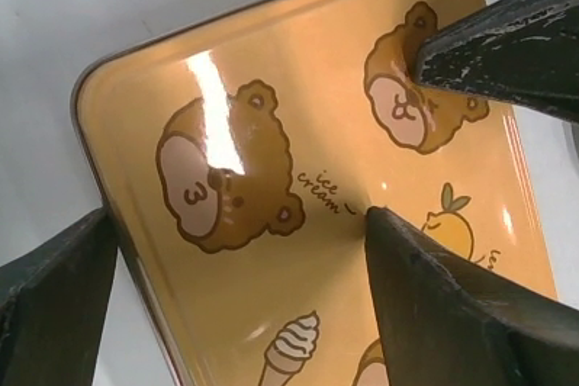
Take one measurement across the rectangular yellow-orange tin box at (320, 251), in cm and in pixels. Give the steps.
True size ≈ 11.8 cm
Edges: (149, 309), (530, 182)
Size in the image = √((530 - 149)² + (309 - 182)²) = 402 px
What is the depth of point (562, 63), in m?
0.14
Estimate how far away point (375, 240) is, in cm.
13.9
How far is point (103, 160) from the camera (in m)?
0.13
